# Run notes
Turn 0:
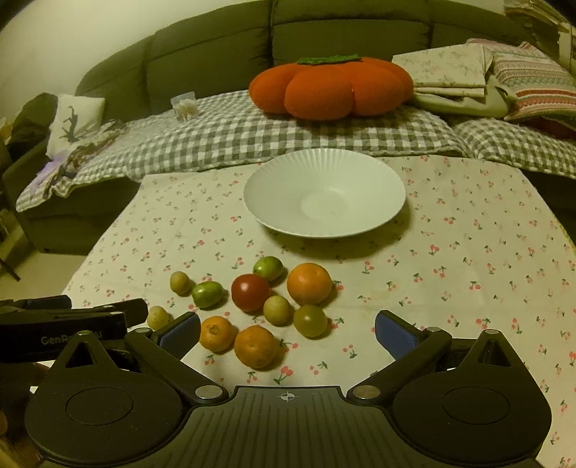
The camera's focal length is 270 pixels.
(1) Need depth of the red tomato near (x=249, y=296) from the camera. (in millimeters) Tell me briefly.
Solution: Looks like 248 mm.
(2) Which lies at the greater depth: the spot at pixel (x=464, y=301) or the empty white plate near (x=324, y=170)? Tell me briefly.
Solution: the empty white plate near (x=324, y=170)
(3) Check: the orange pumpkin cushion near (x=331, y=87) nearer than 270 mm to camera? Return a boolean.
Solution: false
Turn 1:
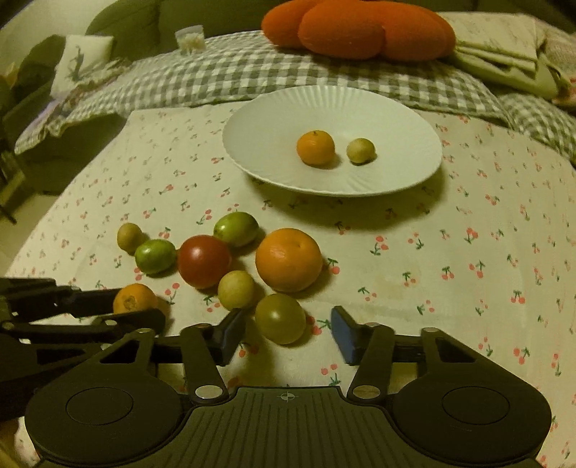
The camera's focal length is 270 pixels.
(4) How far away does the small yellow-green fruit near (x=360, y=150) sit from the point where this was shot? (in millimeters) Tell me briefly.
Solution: Depth: 240 mm.
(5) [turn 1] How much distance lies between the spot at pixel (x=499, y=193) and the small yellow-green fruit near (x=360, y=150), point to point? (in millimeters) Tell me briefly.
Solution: The distance is about 160 mm.
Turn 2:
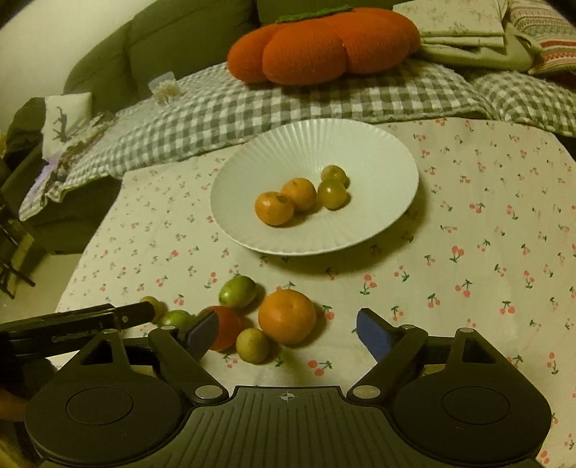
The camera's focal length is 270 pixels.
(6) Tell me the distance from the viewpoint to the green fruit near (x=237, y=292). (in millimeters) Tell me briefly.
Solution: Close to 214 mm.
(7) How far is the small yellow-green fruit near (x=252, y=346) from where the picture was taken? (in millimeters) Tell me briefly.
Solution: Depth: 185 mm.
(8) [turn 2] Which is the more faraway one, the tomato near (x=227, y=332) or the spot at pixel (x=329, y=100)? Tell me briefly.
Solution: The spot at pixel (x=329, y=100) is further.
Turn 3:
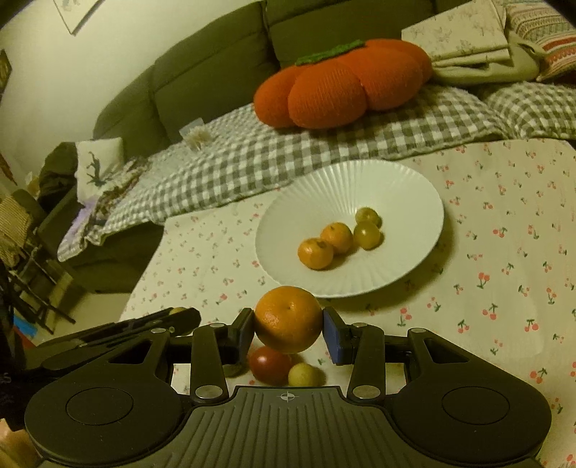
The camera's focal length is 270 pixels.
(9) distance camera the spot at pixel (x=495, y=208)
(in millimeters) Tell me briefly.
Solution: 242 mm.
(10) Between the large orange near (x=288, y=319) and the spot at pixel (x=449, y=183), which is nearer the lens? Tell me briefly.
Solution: The large orange near (x=288, y=319) is the nearer one.
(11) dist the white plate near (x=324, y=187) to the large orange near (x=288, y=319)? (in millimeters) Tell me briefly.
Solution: About 260 mm apart.
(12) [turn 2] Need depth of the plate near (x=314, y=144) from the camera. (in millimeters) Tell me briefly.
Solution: The plate near (x=314, y=144) sits about 313 mm away.
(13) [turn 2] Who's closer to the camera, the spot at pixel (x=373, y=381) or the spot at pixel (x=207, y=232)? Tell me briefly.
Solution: The spot at pixel (x=373, y=381), I think.
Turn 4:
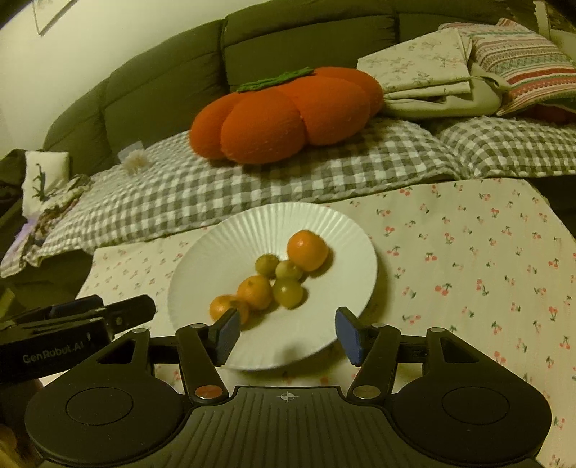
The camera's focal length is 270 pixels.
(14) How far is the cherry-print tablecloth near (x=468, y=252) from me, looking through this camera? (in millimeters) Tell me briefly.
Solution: Depth: 249 mm.
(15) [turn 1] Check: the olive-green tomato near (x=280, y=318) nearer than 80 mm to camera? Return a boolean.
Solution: false
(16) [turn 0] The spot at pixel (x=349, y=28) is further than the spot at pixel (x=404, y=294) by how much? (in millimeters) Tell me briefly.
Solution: Around 437 mm deeper.
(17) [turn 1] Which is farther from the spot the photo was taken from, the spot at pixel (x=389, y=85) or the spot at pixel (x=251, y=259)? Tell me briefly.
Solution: The more distant is the spot at pixel (x=389, y=85).
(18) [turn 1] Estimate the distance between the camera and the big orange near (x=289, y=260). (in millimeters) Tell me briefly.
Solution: Approximately 159 mm.
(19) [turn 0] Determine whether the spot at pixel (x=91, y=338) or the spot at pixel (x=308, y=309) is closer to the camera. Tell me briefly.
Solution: It's the spot at pixel (x=91, y=338).
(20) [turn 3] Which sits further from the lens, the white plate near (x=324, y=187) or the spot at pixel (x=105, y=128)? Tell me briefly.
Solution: I'd go with the spot at pixel (x=105, y=128).
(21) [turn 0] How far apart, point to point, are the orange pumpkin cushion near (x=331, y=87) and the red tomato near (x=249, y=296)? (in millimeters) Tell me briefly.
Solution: It comes to 384 mm.
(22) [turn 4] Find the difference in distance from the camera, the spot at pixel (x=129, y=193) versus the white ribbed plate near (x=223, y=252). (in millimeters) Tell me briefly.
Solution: by 155 mm
